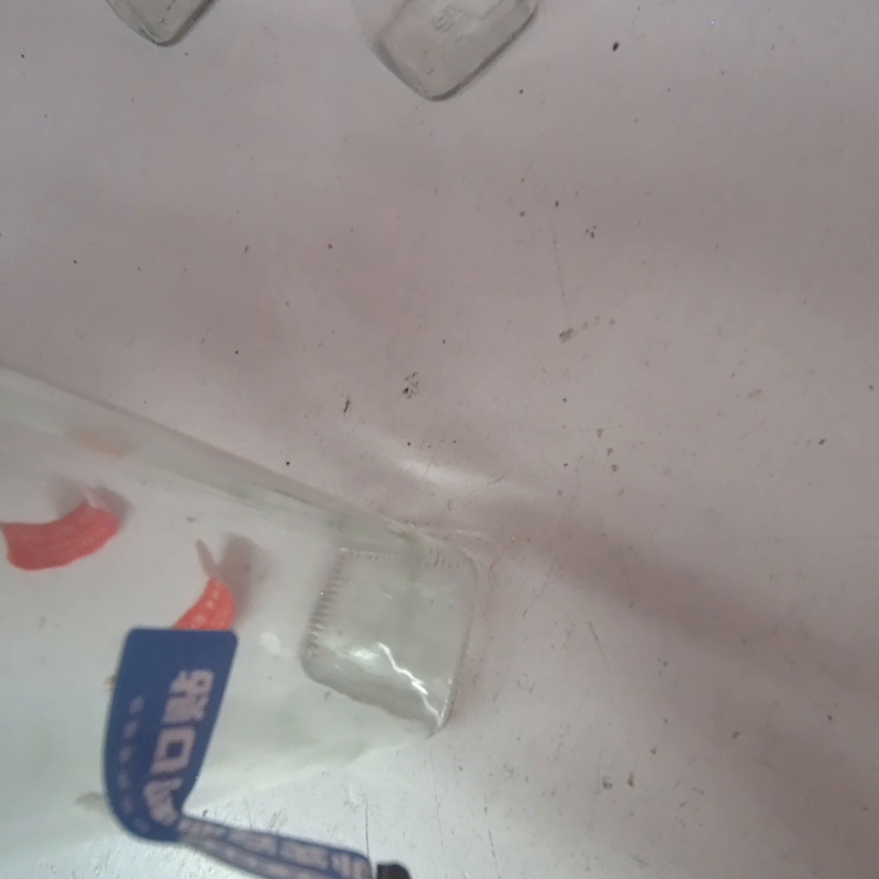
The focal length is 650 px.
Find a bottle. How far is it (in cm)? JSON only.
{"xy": [447, 11], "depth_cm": 25.8}
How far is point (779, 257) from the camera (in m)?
0.200
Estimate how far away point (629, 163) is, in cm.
22.2
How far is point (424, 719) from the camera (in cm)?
19.9
